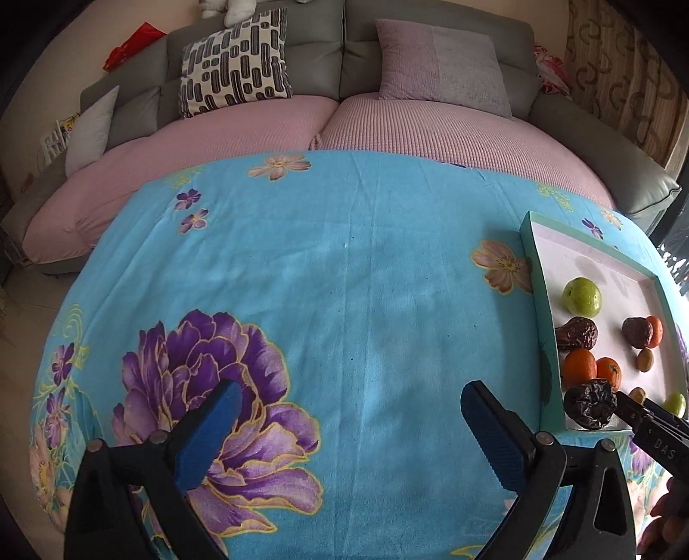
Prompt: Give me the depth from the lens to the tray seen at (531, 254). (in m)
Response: 0.217 meters.

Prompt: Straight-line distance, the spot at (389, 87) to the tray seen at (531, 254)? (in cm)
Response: Roughly 64.6 centimeters in a straight line.

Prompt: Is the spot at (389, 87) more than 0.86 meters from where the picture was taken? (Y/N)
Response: N

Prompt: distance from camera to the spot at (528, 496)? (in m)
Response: About 0.041 meters.

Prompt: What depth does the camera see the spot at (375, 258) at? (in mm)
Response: That's 235 millimeters.

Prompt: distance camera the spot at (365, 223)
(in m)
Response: 0.260 meters or so.

